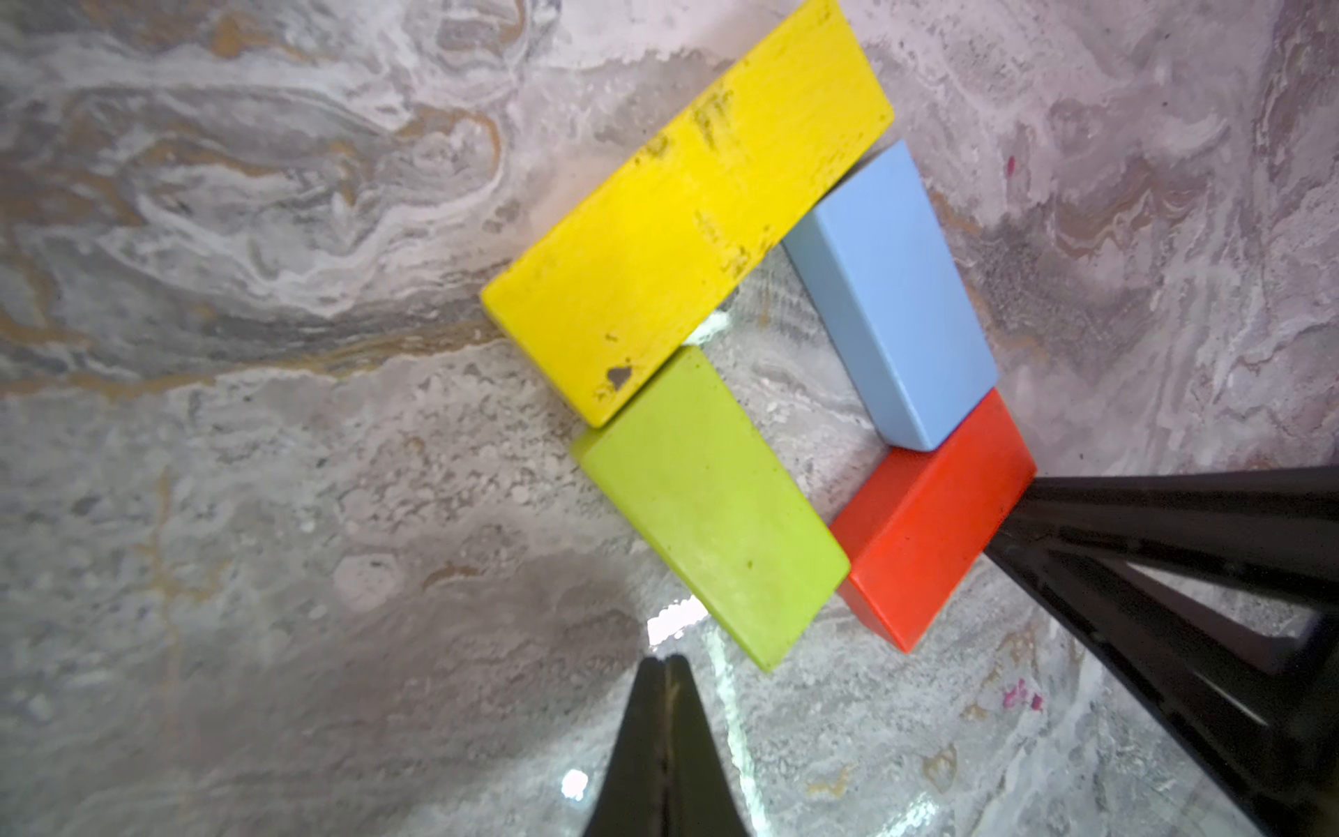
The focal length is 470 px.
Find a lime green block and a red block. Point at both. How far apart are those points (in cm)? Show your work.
Lime green block: pixel (681, 460), depth ≈ 8.8 cm
Red block: pixel (918, 524), depth ≈ 11.1 cm
Difference in the image plane ≈ 5.9 cm
Depth difference = 11.1 − 8.8 = 2.3 cm
Total distance = √(difference in the image plane² + depth difference²) = √(5.9² + 2.3²) = 6.3 cm
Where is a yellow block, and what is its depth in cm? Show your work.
Position in the image: (616, 286)
Edge pixels: (648, 141), (756, 262)
Size in pixels = √((756 − 648)² + (262 − 141)²) = 162 px
Physical size ≈ 2.9 cm
Distance from the camera = focal length × physical size / size in pixels = 470 × 2.9 / 162 = 8.4 cm
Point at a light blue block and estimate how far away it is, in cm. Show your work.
Position in the image: (867, 248)
Edge pixels: (839, 185), (959, 422)
Size in pixels = √((959 − 839)² + (422 − 185)²) = 266 px
Physical size ≈ 6.0 cm
Distance from the camera = focal length × physical size / size in pixels = 470 × 6.0 / 266 = 10.6 cm
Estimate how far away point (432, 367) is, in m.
0.09
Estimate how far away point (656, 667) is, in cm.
8.9
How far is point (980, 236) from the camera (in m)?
0.13
